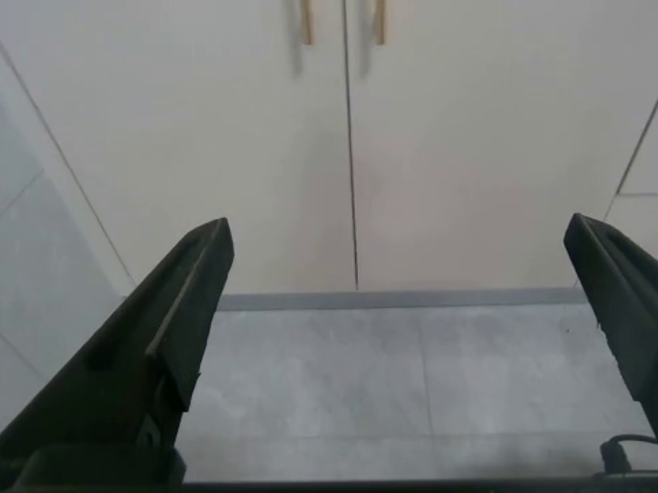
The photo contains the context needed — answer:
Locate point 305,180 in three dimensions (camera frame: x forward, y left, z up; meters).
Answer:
(0.648, 0.034, 0.094)

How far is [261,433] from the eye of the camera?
2.472ft

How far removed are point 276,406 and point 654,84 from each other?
73.3 cm

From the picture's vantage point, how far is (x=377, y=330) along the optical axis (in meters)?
0.878

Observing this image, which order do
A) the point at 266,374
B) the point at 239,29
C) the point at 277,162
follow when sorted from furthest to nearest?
1. the point at 266,374
2. the point at 277,162
3. the point at 239,29

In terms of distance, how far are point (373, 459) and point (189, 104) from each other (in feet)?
1.898

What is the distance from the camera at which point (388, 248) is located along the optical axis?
740 mm

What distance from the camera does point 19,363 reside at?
2.045 feet

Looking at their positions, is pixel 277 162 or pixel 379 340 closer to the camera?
pixel 277 162

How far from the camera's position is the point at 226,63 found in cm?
53.7

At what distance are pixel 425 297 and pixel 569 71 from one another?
0.483 meters

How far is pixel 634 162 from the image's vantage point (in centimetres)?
61.0

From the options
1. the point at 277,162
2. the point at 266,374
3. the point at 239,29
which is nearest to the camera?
the point at 239,29

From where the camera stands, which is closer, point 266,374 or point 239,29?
point 239,29

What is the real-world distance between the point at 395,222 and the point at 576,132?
281mm

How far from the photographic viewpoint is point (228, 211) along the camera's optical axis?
69.7 centimetres

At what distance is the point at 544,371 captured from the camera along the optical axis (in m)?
0.787

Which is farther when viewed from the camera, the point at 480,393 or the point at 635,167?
the point at 480,393

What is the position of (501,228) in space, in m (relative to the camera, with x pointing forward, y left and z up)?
(0.702, -0.271, 0.030)

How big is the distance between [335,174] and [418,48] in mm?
201

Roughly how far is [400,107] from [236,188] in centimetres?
26.0

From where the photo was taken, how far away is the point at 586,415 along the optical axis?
724 millimetres

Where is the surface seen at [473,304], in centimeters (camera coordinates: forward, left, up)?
(88.0, -28.5, -11.5)
